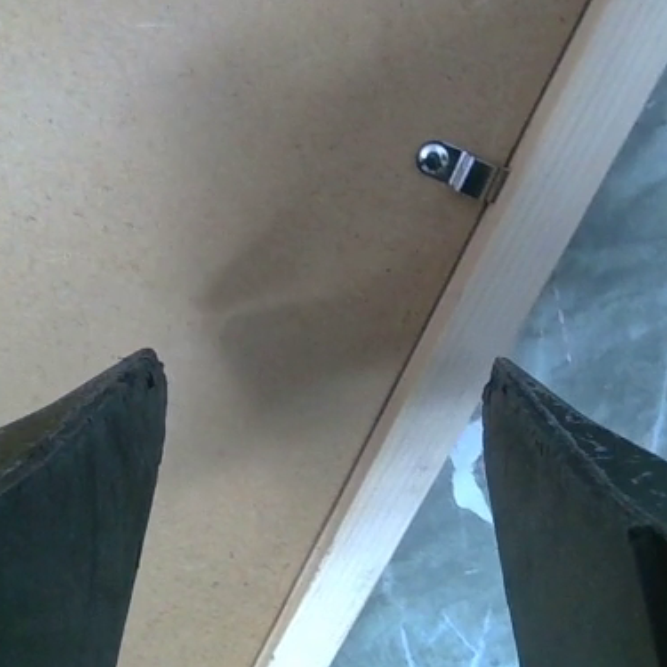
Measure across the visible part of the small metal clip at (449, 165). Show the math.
True size ≈ 1.8 cm
Edges: (418, 150), (498, 188)
Apparent size = √((498 − 418)² + (188 − 150)²) = 89 px
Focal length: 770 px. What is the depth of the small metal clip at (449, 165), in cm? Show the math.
Depth = focal length × true size ÷ apparent size = 770 × 1.8 ÷ 89 = 15.6 cm
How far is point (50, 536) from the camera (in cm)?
9.2
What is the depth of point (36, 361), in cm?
17.0
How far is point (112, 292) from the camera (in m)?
0.16
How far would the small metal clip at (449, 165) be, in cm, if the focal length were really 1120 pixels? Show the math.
Depth = focal length × true size ÷ apparent size = 1120 × 1.8 ÷ 89 = 22.7 cm
